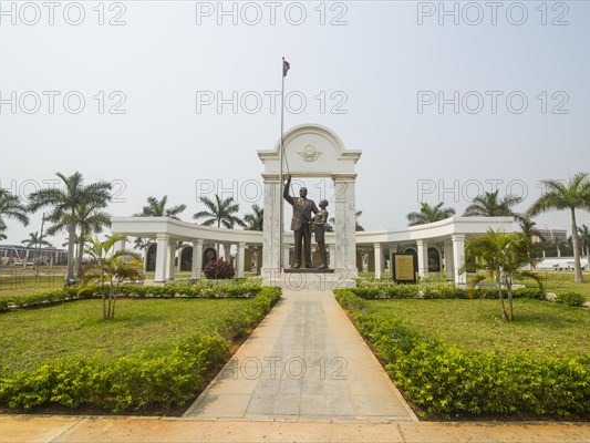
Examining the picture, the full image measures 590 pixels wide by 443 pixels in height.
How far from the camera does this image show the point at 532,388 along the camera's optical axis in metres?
4.45

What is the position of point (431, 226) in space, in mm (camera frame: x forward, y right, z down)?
(27146, 10526, 391)

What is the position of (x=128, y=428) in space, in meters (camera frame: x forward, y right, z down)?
(4.25, -1.96, 2.44)

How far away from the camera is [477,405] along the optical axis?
4450 millimetres

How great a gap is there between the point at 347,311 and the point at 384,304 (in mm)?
3166

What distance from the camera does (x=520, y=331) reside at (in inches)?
379

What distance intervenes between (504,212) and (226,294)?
29.0 metres

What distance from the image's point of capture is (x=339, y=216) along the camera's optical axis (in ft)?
85.9

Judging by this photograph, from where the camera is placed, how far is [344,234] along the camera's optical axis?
25957 millimetres

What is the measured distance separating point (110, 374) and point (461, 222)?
2349 centimetres

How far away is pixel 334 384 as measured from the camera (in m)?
5.52

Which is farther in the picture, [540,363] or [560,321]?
[560,321]

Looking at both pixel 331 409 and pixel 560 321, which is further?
pixel 560 321

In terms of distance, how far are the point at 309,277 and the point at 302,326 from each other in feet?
36.7

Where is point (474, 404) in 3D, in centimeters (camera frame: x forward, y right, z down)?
(440, 225, 230)

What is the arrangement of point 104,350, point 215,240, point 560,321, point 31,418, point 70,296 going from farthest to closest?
point 215,240
point 70,296
point 560,321
point 104,350
point 31,418

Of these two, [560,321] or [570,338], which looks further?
[560,321]

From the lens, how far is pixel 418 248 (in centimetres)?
2942

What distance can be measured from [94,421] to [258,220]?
123 feet

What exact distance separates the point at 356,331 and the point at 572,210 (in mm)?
29318

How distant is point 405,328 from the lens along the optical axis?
22.8 feet

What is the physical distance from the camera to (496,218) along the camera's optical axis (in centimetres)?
2335

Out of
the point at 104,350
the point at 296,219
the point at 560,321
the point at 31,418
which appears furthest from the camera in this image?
the point at 296,219
